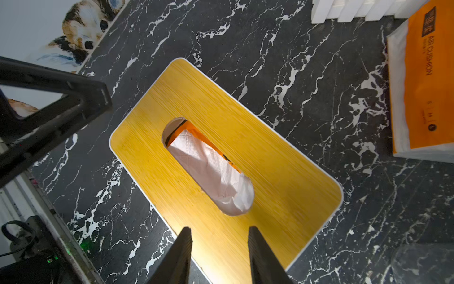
> How far must I push the gripper forward so the fingertips line up with the yellow wooden lid at column 282, row 167 in inches? Leave out the unit.
2.0
> Is the yellow wooden lid at column 282, row 167 within 1 inch of the gripper's line of approach?
No
